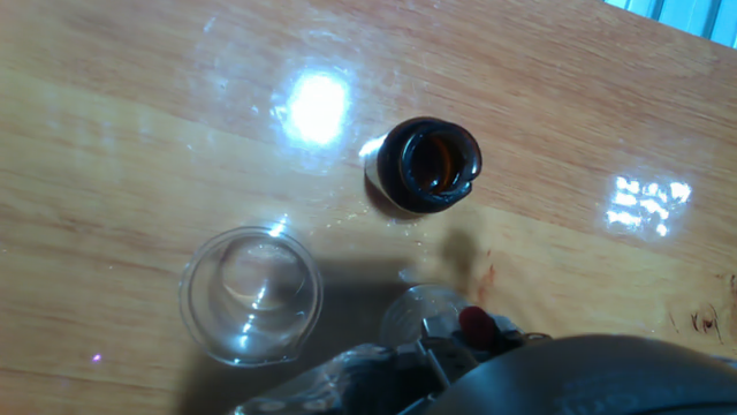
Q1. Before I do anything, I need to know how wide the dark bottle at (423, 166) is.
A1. I'd estimate 2.2 inches.

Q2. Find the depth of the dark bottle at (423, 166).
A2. It's about 10.8 inches away.

